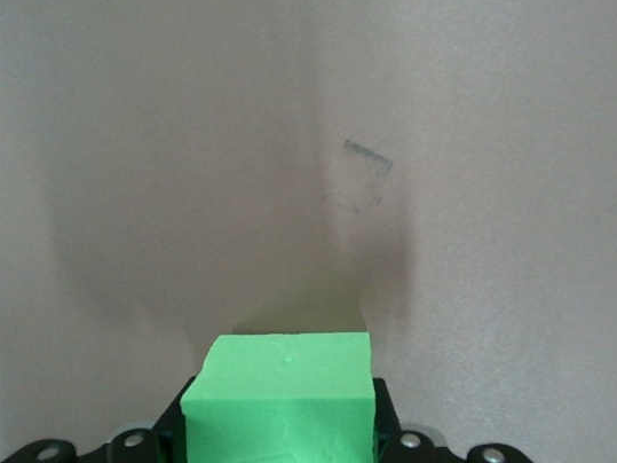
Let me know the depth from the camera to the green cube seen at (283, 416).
Approximately 0.123 m.

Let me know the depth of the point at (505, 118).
Approximately 0.161 m.

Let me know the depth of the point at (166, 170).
Approximately 0.179 m.

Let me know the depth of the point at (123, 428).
Approximately 0.195 m.

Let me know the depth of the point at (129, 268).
Approximately 0.186 m.

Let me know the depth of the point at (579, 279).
Approximately 0.164 m.

